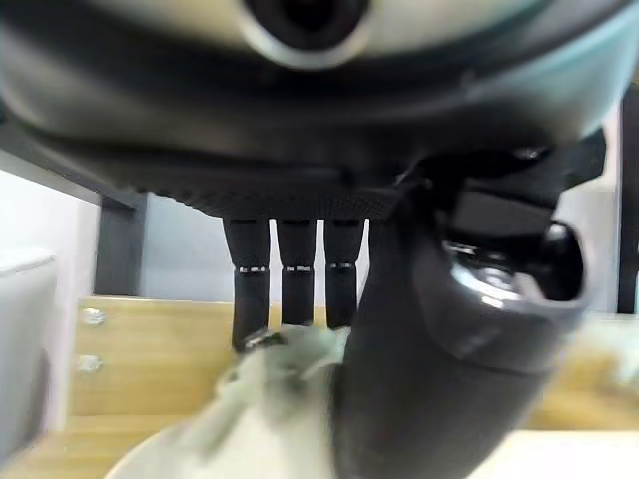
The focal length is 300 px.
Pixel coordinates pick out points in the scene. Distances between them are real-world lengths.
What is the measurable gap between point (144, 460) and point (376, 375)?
0.078 metres

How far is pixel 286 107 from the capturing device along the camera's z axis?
48 millimetres

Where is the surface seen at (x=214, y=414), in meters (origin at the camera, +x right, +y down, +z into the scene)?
(-0.035, 0.047, 0.087)

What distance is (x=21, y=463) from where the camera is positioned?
0.168 m

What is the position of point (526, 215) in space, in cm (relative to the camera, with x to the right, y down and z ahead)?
(3.8, -0.7, 6.0)

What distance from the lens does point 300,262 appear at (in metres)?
0.145

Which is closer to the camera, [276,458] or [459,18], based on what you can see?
[459,18]

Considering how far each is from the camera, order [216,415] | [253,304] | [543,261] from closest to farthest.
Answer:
[543,261]
[216,415]
[253,304]

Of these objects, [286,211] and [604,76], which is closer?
[604,76]

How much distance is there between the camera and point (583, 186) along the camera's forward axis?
42.7 cm

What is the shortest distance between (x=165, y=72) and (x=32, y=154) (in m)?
0.178

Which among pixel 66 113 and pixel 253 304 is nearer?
pixel 66 113

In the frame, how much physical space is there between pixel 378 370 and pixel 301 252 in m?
0.073

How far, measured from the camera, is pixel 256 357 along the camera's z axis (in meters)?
0.098

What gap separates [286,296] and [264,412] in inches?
2.86

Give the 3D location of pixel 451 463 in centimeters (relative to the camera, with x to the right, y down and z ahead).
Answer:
(2.9, 5.2, 7.4)

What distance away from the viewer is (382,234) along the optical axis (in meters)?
0.076

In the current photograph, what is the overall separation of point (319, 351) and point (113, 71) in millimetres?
87

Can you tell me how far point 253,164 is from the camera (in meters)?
0.057

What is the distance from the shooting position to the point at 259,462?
8.1cm

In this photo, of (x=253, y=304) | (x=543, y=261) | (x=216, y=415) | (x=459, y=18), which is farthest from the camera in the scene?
(x=253, y=304)

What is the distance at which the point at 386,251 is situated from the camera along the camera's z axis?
0.231 feet

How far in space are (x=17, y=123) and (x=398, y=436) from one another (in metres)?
0.099
